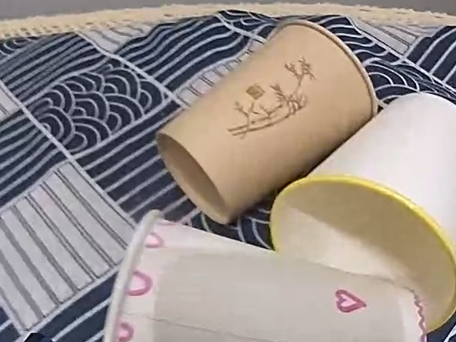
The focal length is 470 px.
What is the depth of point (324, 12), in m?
0.345
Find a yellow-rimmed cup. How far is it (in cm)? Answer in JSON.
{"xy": [384, 208], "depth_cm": 14.4}
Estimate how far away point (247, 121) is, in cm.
19.0
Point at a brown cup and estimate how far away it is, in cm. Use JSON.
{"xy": [299, 96], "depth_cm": 19.6}
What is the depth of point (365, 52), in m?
0.297
